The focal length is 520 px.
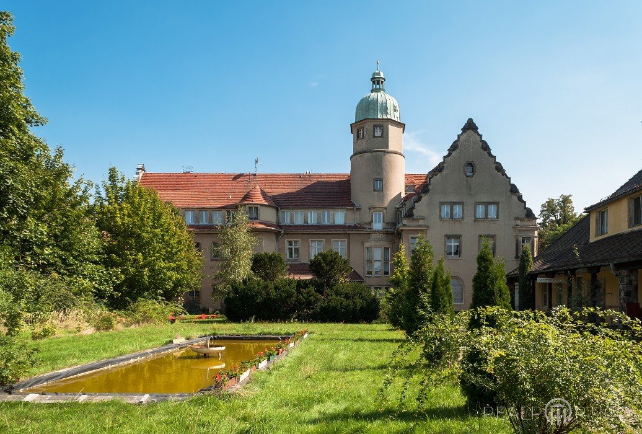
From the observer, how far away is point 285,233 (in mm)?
43625

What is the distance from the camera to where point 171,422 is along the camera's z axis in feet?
27.1

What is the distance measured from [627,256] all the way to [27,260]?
89.8 feet

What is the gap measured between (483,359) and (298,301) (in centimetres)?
2454

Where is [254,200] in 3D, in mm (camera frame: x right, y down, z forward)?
(-5369, -1324, 41844)

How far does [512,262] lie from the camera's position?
129 feet

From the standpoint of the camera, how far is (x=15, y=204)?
2281 centimetres

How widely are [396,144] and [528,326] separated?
3905 cm

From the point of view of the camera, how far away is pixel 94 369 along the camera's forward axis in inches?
563

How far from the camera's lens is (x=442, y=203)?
40031mm

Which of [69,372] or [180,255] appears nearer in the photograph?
[69,372]

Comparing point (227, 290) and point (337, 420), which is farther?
point (227, 290)

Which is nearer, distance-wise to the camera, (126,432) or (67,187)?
(126,432)

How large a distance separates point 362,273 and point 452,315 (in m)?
27.0

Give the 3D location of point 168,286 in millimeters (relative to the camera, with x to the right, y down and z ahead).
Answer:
(-9789, 4446, 33406)

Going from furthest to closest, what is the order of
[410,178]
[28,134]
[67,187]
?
[410,178], [67,187], [28,134]

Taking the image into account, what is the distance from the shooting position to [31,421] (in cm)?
832

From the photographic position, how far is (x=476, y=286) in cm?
1306

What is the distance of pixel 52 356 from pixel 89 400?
7066 millimetres

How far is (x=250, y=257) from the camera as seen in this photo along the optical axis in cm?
3725

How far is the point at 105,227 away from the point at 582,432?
31.9 m

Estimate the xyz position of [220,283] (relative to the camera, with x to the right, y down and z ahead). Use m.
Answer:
(-7.23, 4.82, 37.53)

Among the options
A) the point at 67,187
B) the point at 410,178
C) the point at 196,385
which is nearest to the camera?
the point at 196,385
